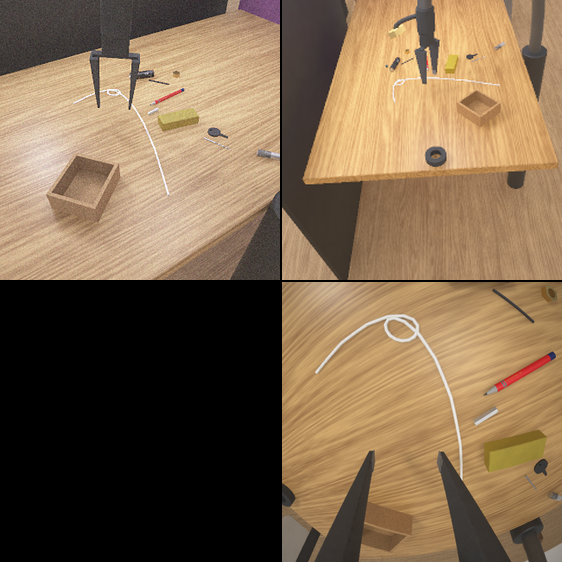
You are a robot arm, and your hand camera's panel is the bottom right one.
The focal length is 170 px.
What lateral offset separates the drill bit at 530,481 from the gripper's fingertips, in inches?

right 8.6 inches

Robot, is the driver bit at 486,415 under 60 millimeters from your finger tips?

no

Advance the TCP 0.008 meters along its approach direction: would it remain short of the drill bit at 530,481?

yes

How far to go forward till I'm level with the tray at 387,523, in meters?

0.018 meters

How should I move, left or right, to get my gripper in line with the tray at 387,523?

left

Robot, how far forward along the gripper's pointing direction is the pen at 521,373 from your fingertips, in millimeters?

22 millimeters

